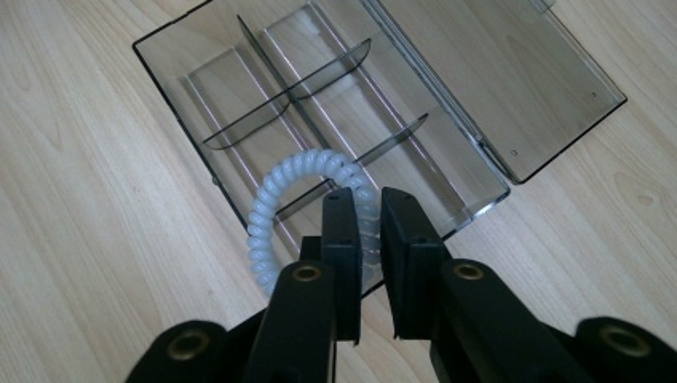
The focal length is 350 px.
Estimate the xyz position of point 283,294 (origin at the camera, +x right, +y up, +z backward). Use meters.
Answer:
(-0.010, -0.019, -0.063)

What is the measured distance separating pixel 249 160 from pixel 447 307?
0.592ft

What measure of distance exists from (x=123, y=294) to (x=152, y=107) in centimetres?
12.0

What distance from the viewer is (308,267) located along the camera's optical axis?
0.071 m

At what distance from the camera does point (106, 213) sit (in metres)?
0.217

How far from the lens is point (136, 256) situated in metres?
0.213

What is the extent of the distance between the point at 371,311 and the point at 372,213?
0.128 metres

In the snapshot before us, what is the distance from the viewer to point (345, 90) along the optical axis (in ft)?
0.758

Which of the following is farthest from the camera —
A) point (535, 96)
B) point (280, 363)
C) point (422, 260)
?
point (535, 96)

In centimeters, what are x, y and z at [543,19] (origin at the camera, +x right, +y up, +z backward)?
(14.5, 12.0, -24.2)

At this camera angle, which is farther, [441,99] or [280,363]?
[441,99]

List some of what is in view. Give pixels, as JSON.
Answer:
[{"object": "coiled hair tie", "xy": [275, 195]}]

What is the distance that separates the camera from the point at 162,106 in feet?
0.753

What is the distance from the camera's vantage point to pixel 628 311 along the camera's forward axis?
0.210 m

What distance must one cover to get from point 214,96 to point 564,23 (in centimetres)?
24.8

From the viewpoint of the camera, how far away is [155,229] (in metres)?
0.216

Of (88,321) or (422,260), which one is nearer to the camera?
(422,260)

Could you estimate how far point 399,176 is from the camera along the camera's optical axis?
0.222 m
